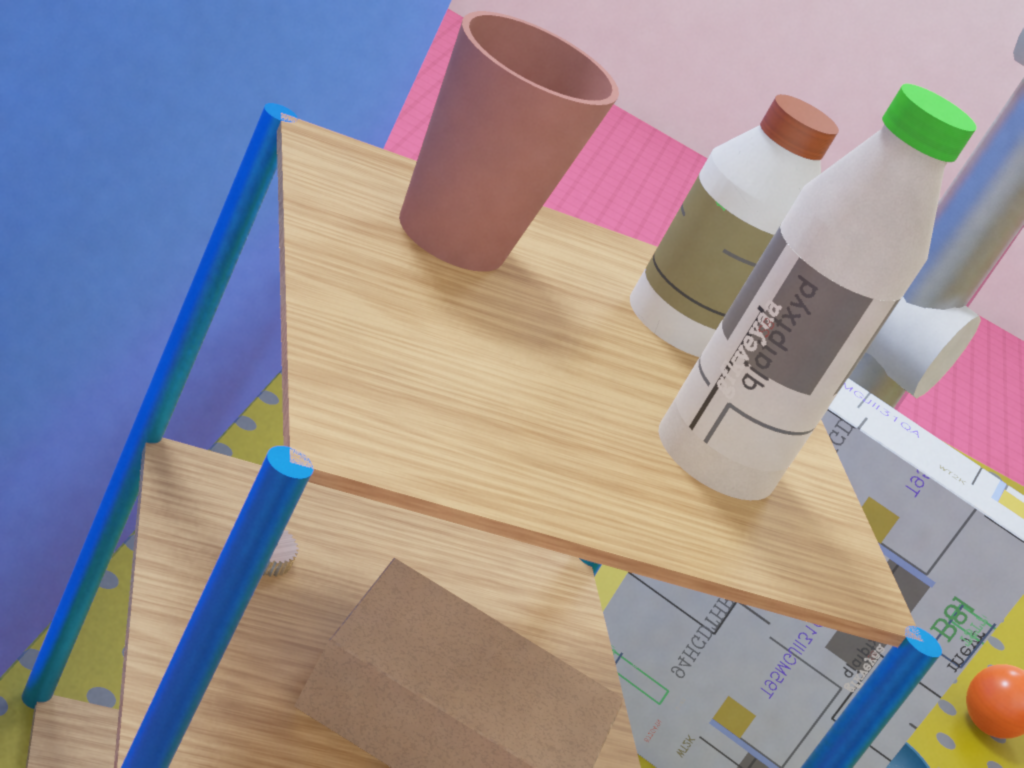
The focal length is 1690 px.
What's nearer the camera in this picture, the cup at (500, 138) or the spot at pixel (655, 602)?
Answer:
The cup at (500, 138).
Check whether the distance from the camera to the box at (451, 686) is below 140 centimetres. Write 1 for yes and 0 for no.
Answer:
1
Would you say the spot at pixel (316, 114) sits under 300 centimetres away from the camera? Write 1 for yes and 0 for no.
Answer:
1
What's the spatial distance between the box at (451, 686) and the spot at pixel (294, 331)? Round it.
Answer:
19 centimetres.
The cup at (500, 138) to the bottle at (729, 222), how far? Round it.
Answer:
11 centimetres.
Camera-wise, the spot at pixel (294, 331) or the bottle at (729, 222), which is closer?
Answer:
The spot at pixel (294, 331).
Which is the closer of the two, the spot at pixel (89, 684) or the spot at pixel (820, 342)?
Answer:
The spot at pixel (820, 342).
